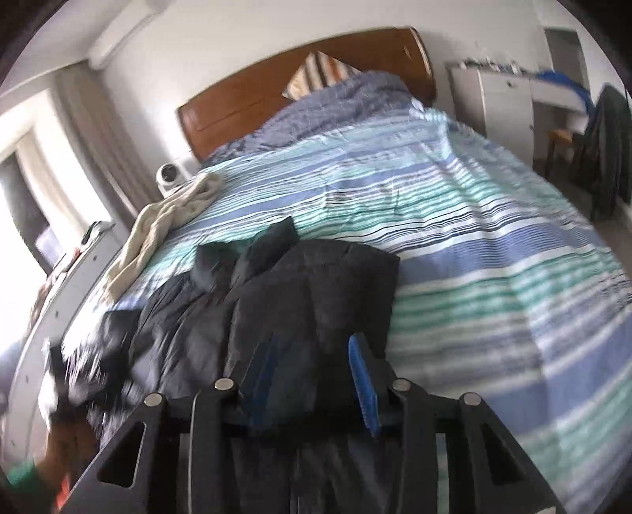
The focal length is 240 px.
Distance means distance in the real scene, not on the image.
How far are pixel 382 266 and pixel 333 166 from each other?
501 millimetres

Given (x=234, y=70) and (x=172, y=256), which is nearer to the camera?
(x=172, y=256)

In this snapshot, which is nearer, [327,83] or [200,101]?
[327,83]

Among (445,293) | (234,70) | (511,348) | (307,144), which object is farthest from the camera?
(234,70)

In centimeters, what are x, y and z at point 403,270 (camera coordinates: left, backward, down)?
(-12.3, -30.9, -0.3)

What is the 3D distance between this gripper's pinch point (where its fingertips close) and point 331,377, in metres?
0.095

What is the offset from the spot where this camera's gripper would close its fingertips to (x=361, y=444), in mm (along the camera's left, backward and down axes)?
(-38, -23, 98)

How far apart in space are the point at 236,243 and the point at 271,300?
225mm

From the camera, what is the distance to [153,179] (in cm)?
197.6

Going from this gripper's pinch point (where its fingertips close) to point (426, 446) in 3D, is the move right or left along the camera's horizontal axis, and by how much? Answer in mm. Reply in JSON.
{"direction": "right", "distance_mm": 27}

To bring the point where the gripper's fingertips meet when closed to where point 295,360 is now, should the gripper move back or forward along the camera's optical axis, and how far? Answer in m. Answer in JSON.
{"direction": "forward", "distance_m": 0.098}

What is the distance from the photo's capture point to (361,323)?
241 millimetres

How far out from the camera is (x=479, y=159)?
0.439m

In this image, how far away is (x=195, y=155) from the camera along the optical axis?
1658 mm

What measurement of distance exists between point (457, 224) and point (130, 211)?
2444mm

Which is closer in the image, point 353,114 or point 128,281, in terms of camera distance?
point 128,281

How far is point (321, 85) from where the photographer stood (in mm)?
1149

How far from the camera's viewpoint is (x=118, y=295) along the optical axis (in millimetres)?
537

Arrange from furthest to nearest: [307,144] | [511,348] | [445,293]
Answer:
[307,144]
[445,293]
[511,348]

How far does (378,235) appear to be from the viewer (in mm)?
378

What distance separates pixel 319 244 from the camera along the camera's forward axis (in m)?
0.361

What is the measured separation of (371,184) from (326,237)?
205mm

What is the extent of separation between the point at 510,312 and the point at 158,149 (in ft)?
8.498

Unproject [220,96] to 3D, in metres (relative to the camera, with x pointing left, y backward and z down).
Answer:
(0.660, -1.323, -1.278)

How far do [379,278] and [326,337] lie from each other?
98mm

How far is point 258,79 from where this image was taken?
1228 millimetres

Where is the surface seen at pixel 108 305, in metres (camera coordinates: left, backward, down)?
(0.618, -0.541, 0.101)
